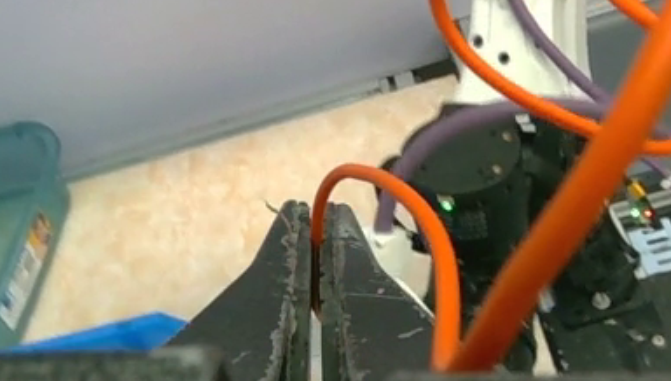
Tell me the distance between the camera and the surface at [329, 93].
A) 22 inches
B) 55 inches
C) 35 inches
C) 35 inches
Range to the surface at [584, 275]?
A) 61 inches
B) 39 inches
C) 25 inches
C) 25 inches
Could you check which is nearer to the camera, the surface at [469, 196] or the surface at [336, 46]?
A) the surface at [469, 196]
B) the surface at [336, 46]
A) the surface at [469, 196]
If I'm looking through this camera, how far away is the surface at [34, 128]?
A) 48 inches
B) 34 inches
B) 34 inches
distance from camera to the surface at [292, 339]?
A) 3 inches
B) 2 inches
A) 3 inches
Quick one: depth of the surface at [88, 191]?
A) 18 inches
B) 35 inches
B) 35 inches
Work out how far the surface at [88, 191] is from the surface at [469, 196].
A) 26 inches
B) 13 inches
A) 26 inches
